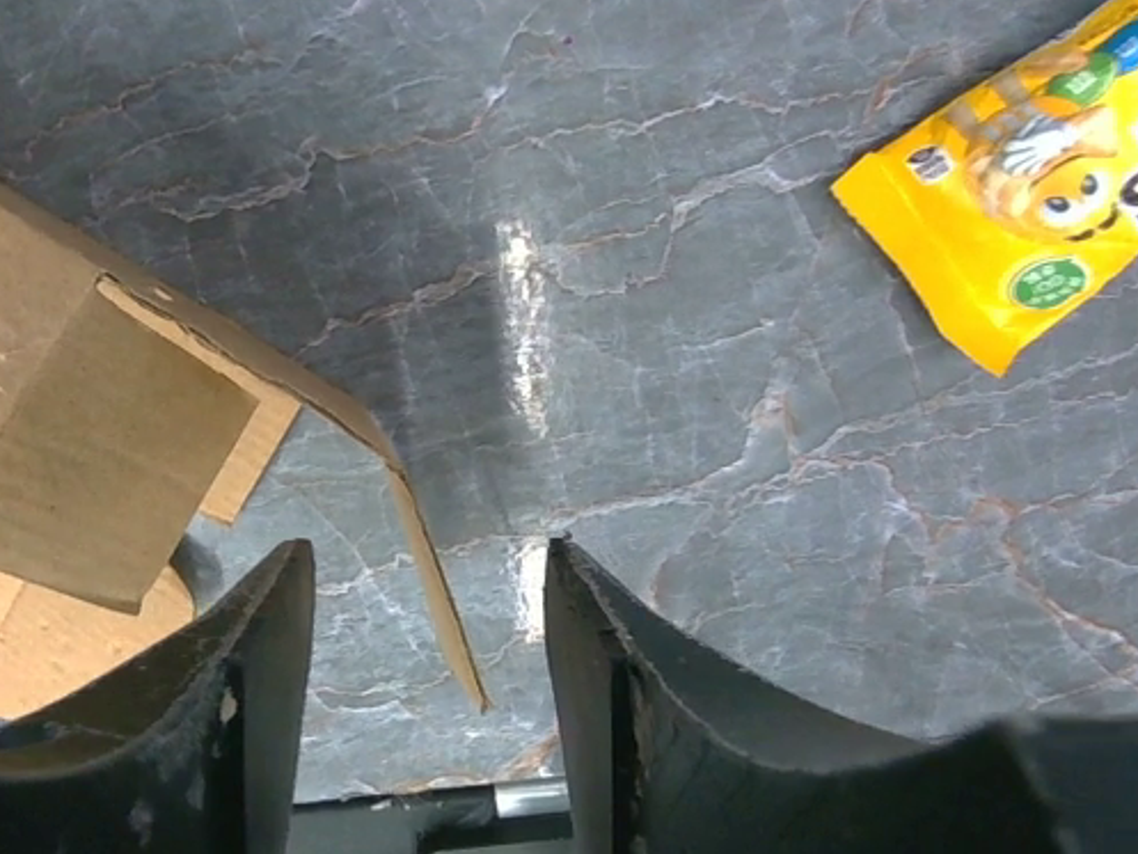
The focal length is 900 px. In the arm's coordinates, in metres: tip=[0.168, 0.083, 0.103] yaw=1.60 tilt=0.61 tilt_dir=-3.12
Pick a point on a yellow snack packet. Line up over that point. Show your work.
Yellow snack packet: pixel (1031, 191)
Spot straight below the gripper: (427, 431)
Offset right in the picture ~ 0.143 m
Offset up in the picture ~ 0.061 m
Picture right, in the arm's axes = (cos(yaw), sin(yaw)) = (cos(1.60), sin(1.60)) = (-0.029, 1.000)
Picture up, in the arm's axes = (-sin(yaw), cos(yaw)) = (-1.000, -0.029)
Move = offset right * picture right + offset up * picture up = 0.143 * (-0.029, 1.000) + 0.061 * (-1.000, -0.029) = (-0.065, 0.141) m
New position = tip + move = (0.168, 0.083) + (-0.065, 0.141) = (0.103, 0.224) m
Length of the move = sqrt((-0.065)**2 + 0.141**2) = 0.155 m
Lined up before the move (within 0.02 m)? 0.155 >= 0.02, so no
